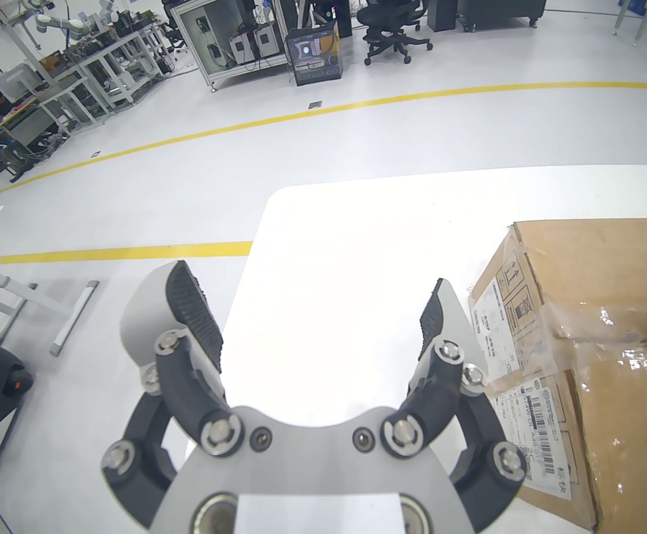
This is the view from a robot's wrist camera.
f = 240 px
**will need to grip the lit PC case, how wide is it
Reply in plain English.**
I'd say 0.5 metres.

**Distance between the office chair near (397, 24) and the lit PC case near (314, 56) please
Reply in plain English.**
Approximately 0.9 metres.

